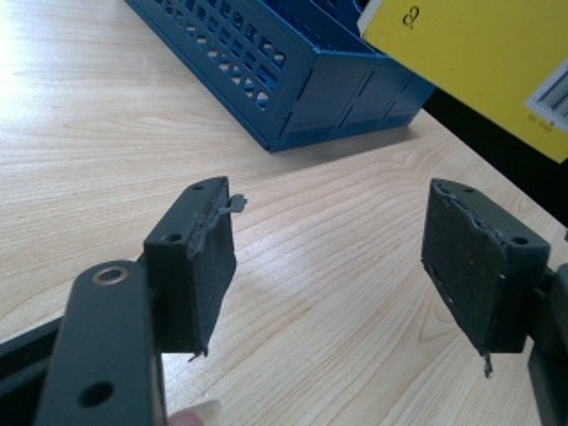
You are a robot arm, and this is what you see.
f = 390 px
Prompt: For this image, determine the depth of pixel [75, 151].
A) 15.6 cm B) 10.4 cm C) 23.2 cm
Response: C

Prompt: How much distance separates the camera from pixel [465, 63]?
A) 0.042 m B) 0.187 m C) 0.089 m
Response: B

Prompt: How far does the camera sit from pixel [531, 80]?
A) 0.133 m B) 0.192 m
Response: B

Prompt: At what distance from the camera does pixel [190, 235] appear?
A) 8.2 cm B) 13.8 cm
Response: A

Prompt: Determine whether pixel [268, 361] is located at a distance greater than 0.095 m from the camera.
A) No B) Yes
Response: B

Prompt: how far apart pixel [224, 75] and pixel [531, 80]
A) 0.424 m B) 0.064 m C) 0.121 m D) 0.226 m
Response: D

